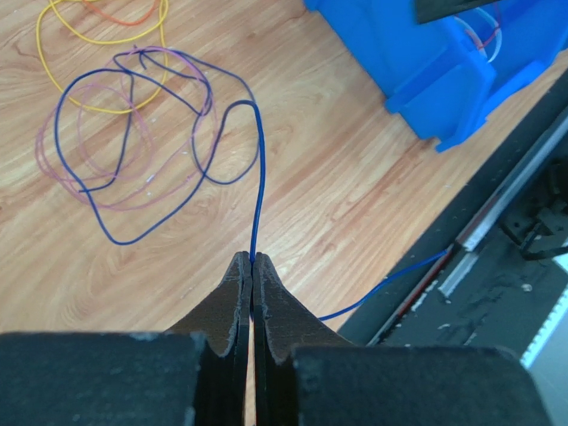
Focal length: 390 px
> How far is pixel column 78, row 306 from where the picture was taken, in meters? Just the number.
0.292
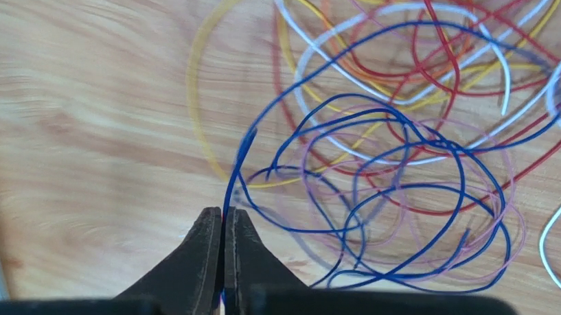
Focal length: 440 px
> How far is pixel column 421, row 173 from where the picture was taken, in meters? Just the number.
0.265
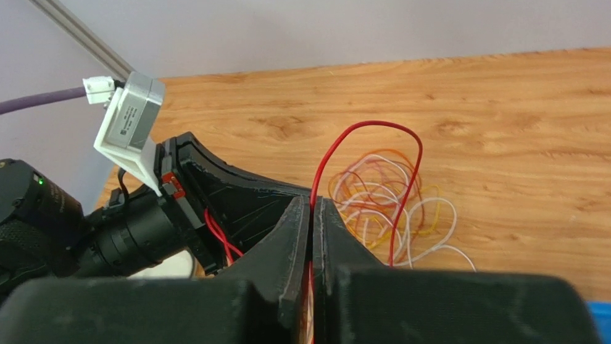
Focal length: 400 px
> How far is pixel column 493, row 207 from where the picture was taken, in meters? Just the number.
0.584
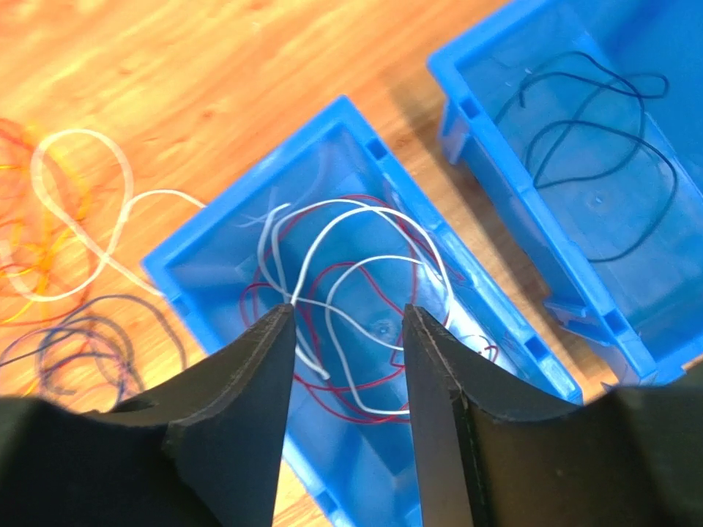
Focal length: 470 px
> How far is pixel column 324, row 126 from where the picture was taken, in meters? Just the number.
0.259
